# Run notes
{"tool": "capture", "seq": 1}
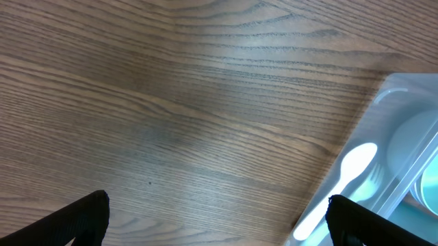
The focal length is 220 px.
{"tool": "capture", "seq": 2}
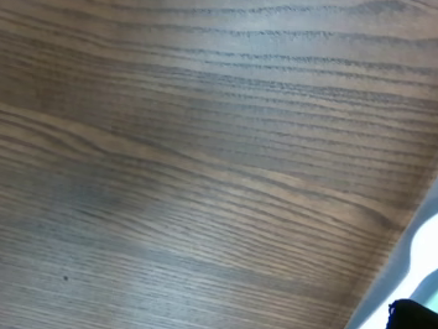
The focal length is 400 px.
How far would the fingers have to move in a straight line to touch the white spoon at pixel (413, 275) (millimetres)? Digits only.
253
